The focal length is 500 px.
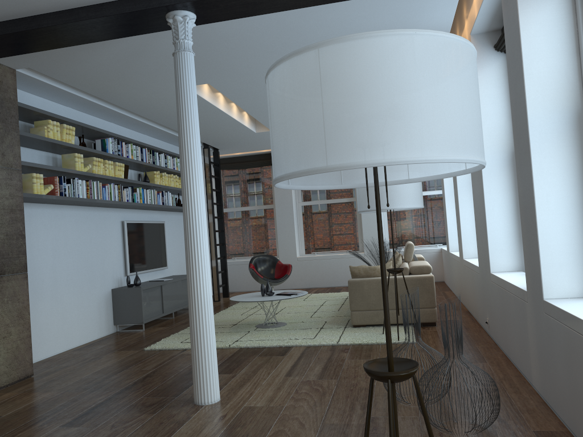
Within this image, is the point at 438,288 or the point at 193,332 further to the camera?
the point at 438,288

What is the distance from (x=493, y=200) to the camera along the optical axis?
485 cm

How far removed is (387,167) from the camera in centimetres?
204

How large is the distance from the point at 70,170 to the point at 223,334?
2.61 m

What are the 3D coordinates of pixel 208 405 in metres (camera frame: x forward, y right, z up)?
(3.63, -0.60, -1.35)

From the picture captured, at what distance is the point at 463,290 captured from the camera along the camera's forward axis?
7.12 m

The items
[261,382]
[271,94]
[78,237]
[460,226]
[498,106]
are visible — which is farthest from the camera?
[460,226]

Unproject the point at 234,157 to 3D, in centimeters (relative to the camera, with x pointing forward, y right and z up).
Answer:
(1133, -127, 136)

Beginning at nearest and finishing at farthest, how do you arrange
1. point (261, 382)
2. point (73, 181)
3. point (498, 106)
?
point (261, 382) < point (498, 106) < point (73, 181)

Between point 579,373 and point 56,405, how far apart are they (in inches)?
142

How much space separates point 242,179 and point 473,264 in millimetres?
6535

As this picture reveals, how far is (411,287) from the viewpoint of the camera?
5877mm

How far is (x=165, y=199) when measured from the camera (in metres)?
8.14

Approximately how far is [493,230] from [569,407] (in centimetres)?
233

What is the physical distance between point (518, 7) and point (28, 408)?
448 centimetres

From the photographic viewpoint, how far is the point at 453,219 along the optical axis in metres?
8.64

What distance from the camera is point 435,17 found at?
4453 millimetres

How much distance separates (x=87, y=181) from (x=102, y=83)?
121 centimetres

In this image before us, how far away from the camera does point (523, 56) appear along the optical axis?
10.3 ft

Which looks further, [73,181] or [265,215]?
[265,215]

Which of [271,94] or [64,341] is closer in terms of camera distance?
[271,94]

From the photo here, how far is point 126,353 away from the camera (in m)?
5.59

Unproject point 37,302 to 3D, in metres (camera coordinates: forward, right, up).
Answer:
(5.59, -2.81, -0.93)
